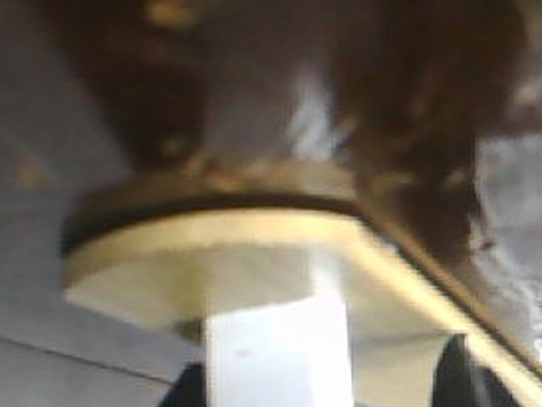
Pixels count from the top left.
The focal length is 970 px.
the point at (169,330) vs the point at (449,122), which is further away
the point at (169,330)
the point at (364,352) vs the point at (443,227), which is further away
the point at (364,352)
the point at (183,304) vs the point at (433,72), which is further away
the point at (183,304)
How far back from the lens is the point at (529,24)?
6.4cm
How far would I have to move to get from the point at (443,227) to the point at (183,304) in a straight line?
2.7cm
